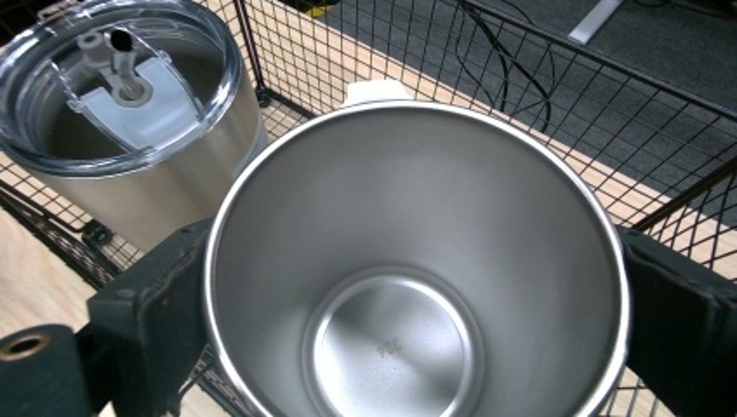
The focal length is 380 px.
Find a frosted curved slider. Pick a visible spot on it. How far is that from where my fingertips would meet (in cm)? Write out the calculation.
Where the fingertips would meet: pixel (397, 230), depth ≈ 11.2 cm
Frosted curved slider: pixel (146, 125), depth ≈ 12.9 cm
Forward = object depth - fingertip depth = 12.9 - 11.2 = 1.7 cm
Right of the fingertips ≈ -8.5 cm
Down from the fingertips ≈ -3.5 cm
Straight-line distance = √(forward² + right² + down²) = √(1.7² + (-8.5)² + (-3.5)²) = 9.3 cm
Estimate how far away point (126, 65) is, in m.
0.14
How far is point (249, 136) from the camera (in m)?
0.15
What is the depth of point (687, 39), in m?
1.48
